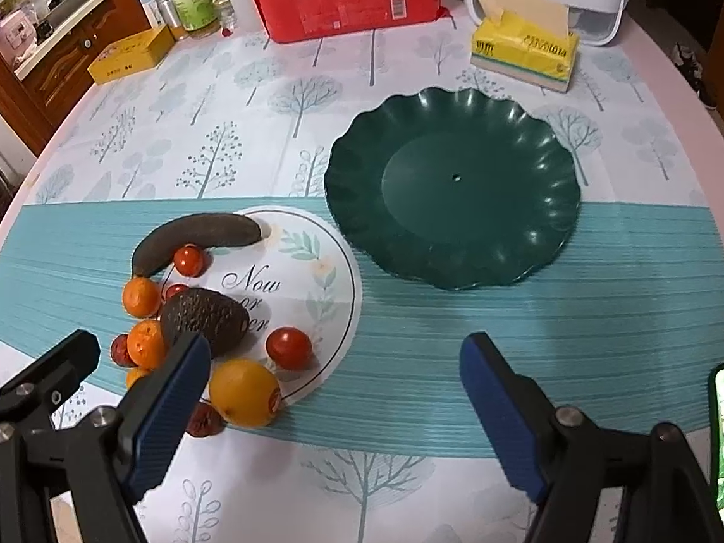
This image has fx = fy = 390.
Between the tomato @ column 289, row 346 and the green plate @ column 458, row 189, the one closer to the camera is the tomato.
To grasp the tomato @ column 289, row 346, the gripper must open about 0.04 m.
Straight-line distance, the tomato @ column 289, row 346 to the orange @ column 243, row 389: 0.05 m.
